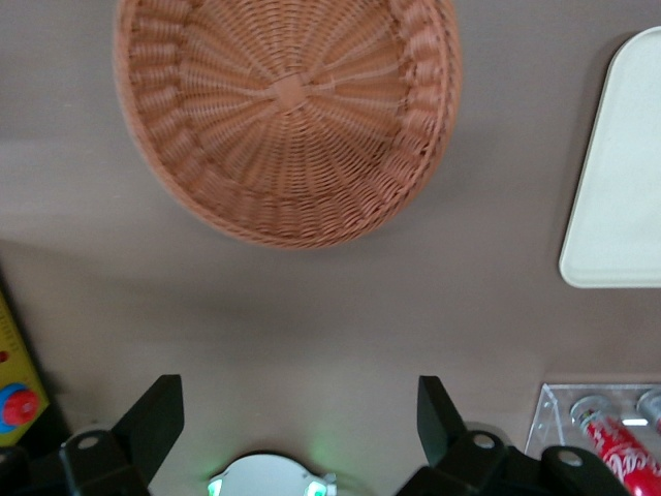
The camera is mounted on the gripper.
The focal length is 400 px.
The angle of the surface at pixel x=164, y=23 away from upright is 39°.
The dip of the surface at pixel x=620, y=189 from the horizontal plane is 1°.
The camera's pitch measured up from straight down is 26°.
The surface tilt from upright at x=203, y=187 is 33°.
